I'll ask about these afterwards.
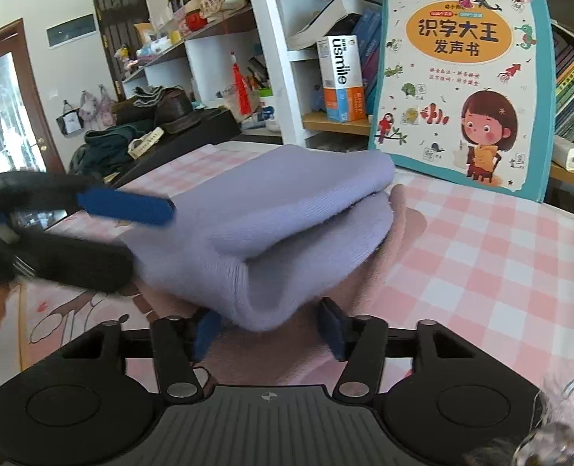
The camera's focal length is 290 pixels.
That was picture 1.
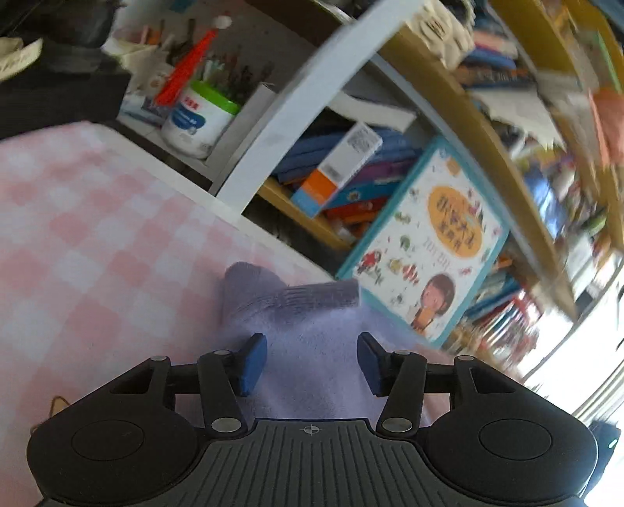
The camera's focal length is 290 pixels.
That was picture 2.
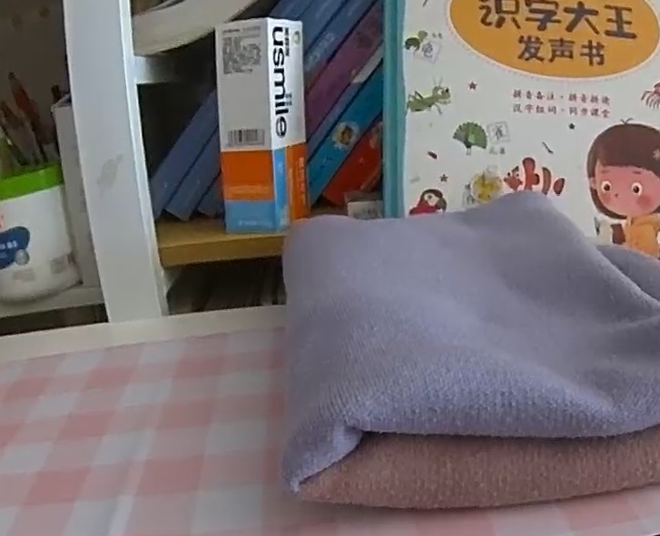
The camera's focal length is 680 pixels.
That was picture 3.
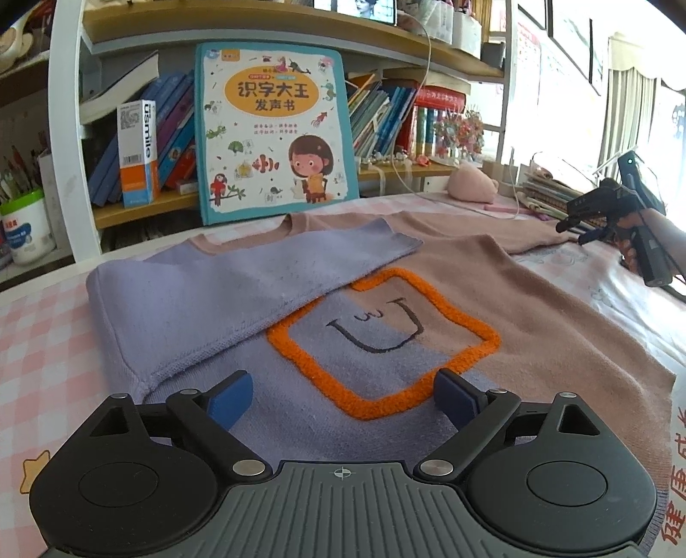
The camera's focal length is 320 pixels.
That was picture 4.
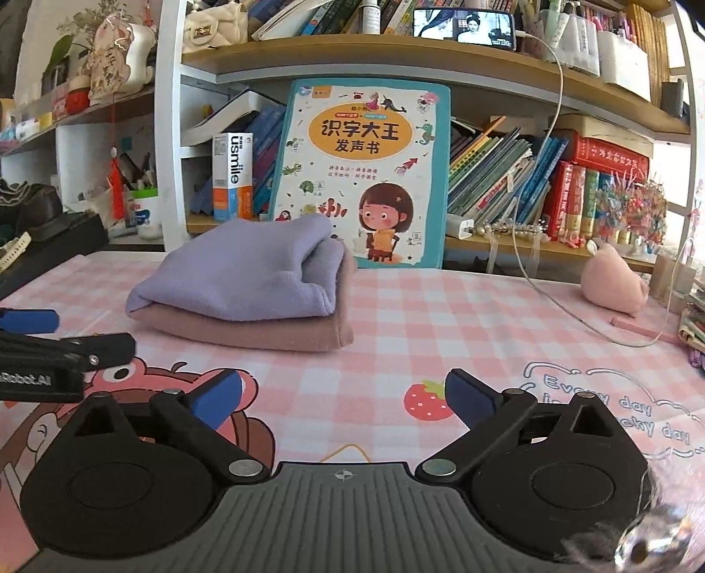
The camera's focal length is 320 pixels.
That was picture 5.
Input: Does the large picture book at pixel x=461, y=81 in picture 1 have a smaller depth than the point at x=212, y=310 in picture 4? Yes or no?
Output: No.
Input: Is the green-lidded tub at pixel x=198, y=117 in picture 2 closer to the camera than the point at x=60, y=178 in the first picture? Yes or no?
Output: No.
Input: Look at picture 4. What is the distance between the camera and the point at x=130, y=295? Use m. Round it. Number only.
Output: 0.21
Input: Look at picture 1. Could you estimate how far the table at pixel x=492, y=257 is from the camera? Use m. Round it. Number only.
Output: 0.19
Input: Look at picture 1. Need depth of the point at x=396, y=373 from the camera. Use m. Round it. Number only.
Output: 0.14
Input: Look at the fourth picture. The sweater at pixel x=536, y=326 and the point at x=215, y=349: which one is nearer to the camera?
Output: point at x=215, y=349
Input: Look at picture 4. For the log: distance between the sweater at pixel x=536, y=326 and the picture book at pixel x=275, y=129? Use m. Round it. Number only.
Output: 0.42
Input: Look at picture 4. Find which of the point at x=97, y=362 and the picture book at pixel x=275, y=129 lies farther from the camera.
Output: picture book at pixel x=275, y=129
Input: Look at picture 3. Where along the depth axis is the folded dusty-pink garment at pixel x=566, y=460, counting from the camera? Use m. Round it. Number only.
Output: 0.21
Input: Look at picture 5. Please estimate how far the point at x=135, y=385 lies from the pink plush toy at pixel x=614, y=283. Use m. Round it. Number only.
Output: 0.53
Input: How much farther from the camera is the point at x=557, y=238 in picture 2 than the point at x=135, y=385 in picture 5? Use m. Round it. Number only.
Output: 0.25
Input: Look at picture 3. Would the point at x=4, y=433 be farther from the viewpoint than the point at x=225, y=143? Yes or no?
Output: No.
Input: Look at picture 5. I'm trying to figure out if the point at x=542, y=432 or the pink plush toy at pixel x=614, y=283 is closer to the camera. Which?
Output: point at x=542, y=432
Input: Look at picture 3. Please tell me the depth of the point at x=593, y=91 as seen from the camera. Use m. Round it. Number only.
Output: 0.43
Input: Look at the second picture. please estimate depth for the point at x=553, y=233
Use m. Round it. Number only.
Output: 0.45
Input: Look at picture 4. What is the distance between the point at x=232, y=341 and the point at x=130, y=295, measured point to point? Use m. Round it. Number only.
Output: 0.10
